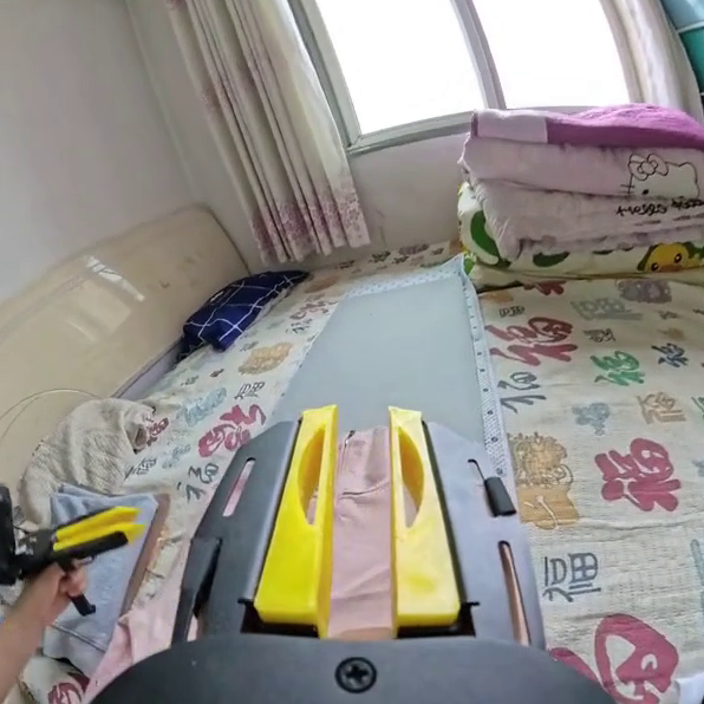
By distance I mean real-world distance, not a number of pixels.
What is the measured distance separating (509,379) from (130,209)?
2103 mm

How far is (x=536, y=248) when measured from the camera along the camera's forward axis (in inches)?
37.92

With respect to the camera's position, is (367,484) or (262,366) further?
(262,366)

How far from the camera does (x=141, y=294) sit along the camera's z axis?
5.277 feet

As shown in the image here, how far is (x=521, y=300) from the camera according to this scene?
40.60 inches

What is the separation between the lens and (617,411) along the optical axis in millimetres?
541

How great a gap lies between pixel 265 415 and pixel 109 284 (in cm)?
125.6

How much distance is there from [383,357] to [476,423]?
15.22 inches

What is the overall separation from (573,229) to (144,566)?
1470 millimetres

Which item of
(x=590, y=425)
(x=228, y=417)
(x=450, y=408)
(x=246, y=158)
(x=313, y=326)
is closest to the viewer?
(x=590, y=425)

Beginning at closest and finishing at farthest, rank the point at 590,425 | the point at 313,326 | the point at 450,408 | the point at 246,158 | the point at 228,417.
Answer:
1. the point at 590,425
2. the point at 450,408
3. the point at 228,417
4. the point at 313,326
5. the point at 246,158

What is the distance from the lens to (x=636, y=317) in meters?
0.779

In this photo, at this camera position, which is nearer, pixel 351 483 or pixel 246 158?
pixel 351 483

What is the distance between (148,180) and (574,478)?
2496mm

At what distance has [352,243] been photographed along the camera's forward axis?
183.1 cm

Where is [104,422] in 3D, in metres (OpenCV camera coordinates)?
(-0.890, 0.208, 0.998)

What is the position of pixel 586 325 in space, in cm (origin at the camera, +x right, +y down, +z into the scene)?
(65.5, -10.3, 81.6)

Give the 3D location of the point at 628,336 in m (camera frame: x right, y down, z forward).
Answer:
(0.730, -0.080, 0.717)

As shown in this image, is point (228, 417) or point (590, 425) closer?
point (590, 425)

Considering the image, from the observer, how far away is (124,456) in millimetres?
892

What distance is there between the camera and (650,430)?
47.4 cm

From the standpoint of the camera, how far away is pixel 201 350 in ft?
5.234

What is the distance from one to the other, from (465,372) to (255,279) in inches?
60.23
